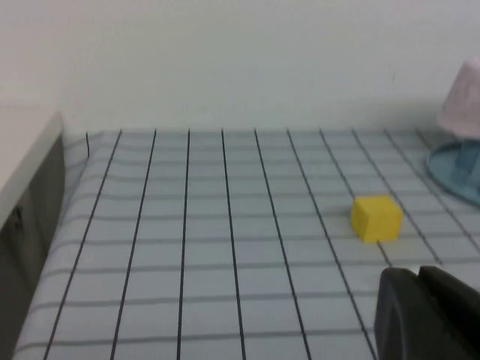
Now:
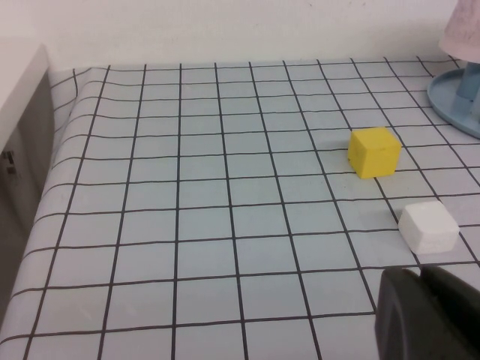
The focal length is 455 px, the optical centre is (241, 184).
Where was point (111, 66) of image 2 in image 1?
[123, 130]
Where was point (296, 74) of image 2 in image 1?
[300, 142]
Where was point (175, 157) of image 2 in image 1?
[182, 217]
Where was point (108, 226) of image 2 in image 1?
[113, 284]
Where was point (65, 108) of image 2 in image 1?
[76, 169]
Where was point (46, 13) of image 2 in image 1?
[66, 81]
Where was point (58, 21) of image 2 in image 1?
[76, 88]
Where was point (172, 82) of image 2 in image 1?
[181, 146]
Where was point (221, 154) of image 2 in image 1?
[226, 215]
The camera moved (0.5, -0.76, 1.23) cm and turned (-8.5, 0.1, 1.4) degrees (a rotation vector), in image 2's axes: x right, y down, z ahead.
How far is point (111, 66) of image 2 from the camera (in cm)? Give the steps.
Match in image 1: (123, 130)
Lens distortion: small
With the camera's turn undone = (123, 130) rotated by (8.5, -0.1, -1.4) degrees = (117, 63)
Parallax in x = 117 - 111 = 6 px, too small to triangulate
Estimated depth ≈ 68.8 cm
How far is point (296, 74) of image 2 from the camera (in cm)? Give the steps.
Match in image 1: (300, 142)
Lens distortion: small
With the camera's turn undone = (300, 142) rotated by (8.5, -0.1, -1.4) degrees = (299, 71)
Parallax in x = 299 - 296 = 3 px, too small to triangulate
Estimated depth ≈ 67.2 cm
